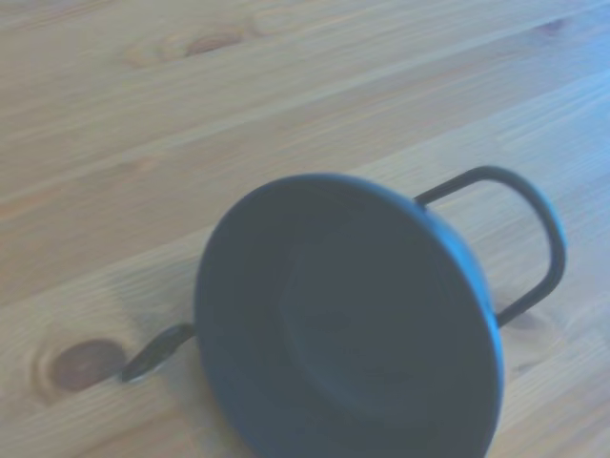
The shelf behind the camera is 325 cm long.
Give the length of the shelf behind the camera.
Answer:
325 cm
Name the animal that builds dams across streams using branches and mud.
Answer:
The beaver builds dams across streams using branches and mud.
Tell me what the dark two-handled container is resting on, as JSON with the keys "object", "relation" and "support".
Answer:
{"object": "dark two-handled container", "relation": "on", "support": "wooden surface"}
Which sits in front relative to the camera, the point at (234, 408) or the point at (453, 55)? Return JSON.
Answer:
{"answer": "point at (234, 408)"}
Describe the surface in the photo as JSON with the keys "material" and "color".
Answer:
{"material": "wood", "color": "light brown"}
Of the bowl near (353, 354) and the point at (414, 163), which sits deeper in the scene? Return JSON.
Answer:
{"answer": "point at (414, 163)"}
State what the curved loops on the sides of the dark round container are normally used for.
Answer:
They are handles, used for gripping and lifting the container.
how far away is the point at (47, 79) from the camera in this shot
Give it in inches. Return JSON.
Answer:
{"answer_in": 11.6}
